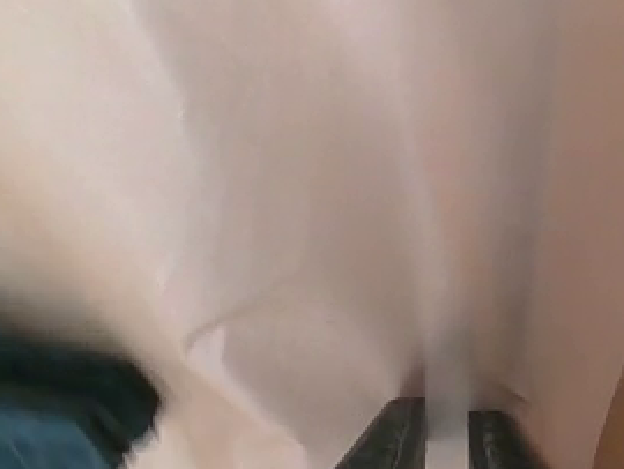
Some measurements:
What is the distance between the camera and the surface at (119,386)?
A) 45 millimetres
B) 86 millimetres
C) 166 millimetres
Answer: C
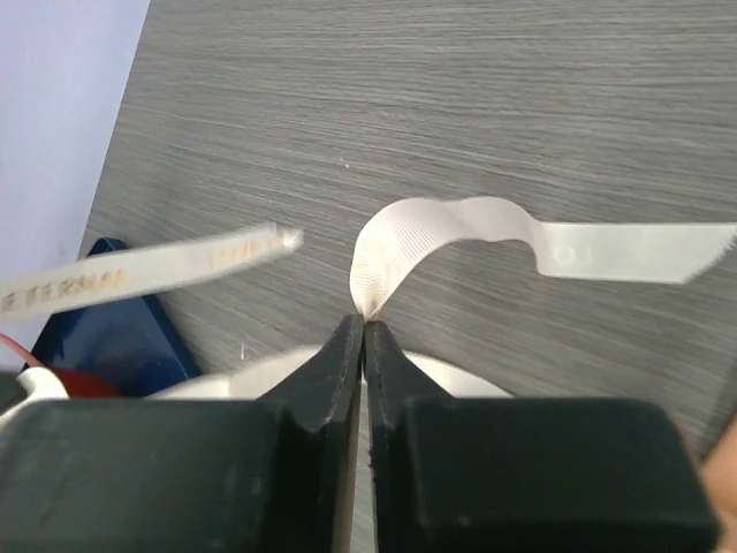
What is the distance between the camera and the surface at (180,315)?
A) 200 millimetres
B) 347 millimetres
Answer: B
